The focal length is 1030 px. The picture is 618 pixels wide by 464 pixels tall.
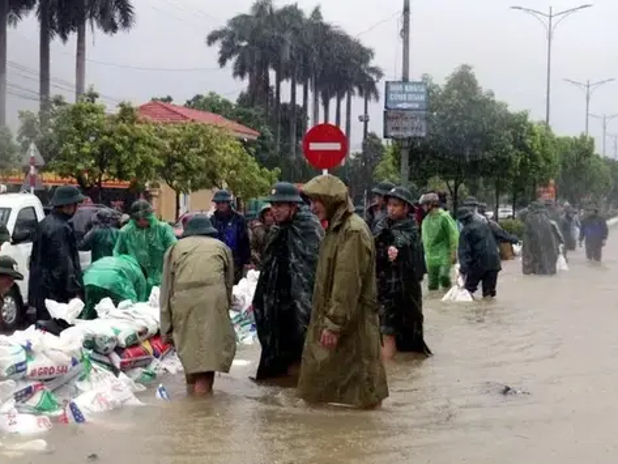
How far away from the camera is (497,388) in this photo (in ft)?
28.2

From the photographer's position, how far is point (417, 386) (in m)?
8.68

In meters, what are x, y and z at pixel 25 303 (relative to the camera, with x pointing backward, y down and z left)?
(-12.27, 0.86, 3.40)

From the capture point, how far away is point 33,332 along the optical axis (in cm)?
736

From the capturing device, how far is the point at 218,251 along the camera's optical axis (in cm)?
779

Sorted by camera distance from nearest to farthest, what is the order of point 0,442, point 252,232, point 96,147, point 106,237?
1. point 0,442
2. point 106,237
3. point 252,232
4. point 96,147

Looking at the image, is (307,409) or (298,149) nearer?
(307,409)

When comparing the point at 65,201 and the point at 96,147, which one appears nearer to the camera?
the point at 65,201

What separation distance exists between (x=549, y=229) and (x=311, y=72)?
4449 centimetres

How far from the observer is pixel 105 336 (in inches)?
312

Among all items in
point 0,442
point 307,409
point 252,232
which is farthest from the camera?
point 252,232

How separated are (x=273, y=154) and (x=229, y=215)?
4899cm

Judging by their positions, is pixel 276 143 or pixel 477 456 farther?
pixel 276 143

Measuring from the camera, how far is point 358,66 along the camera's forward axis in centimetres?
6962

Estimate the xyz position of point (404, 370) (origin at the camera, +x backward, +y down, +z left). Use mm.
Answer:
(-9379, 1255, -864)

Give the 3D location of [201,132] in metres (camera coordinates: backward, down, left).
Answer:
(-36.97, -3.57, 3.85)

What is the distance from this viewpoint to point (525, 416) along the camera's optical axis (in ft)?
24.6

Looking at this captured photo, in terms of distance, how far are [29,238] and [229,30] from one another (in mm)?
51322

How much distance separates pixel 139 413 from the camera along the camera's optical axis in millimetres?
7302

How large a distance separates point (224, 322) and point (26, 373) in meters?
1.50

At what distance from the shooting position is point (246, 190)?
140ft

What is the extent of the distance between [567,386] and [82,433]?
419 cm

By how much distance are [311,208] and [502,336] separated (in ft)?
15.4
